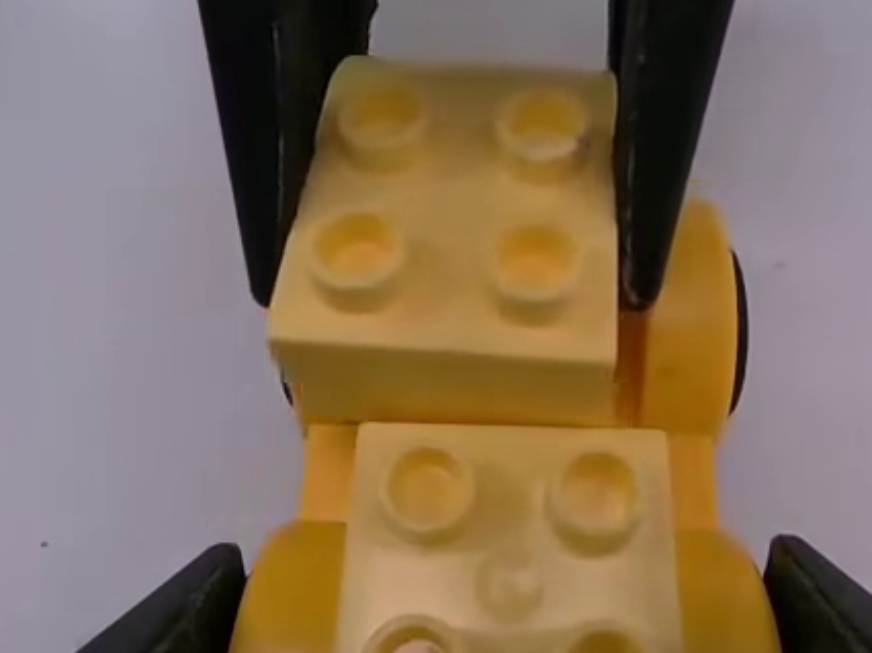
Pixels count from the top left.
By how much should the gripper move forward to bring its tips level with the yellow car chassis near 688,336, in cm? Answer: 1.6 cm.
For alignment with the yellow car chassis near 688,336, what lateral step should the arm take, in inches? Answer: Right by 0.9 in.
